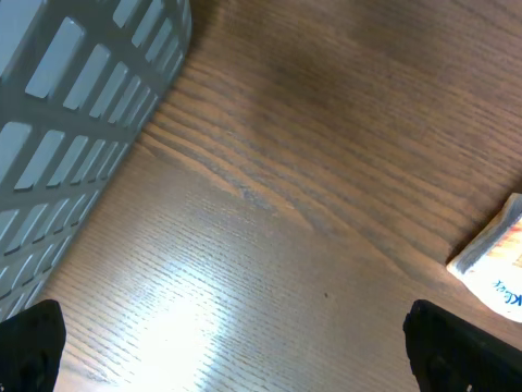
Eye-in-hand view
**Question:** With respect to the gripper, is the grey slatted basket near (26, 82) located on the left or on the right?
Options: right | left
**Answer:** left

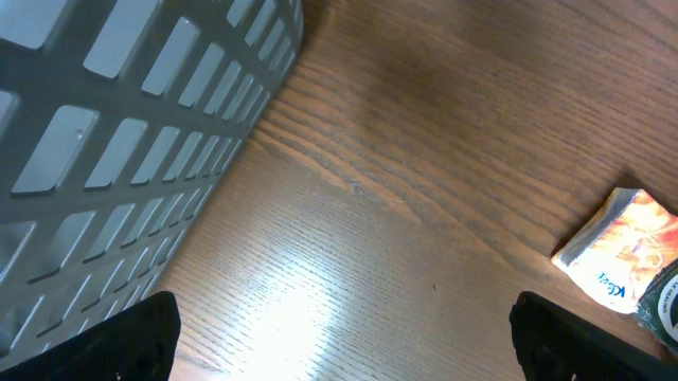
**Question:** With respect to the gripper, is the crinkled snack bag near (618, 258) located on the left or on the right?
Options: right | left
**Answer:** right

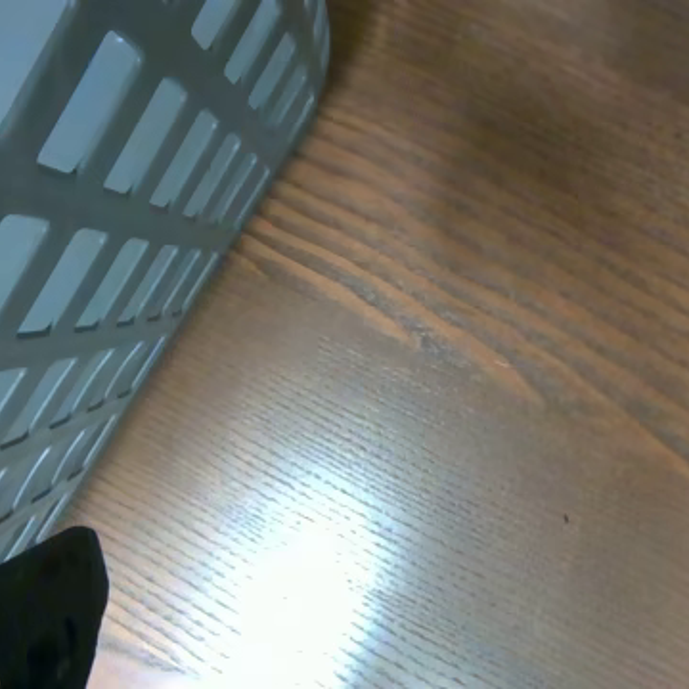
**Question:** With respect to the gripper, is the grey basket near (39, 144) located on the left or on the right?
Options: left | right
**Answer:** left

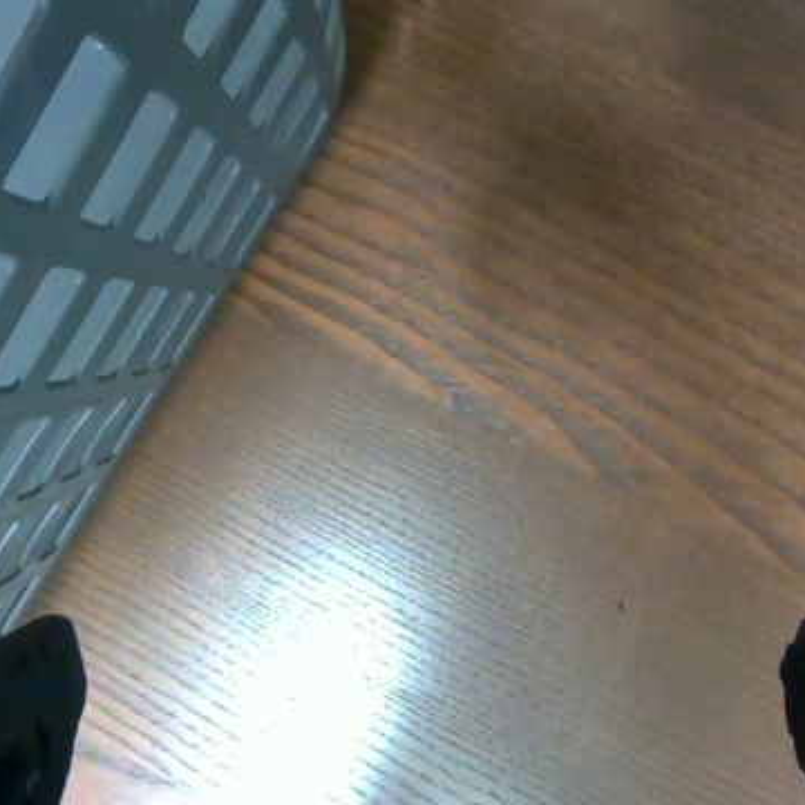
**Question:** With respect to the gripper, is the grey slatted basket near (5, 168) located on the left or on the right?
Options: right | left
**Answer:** left

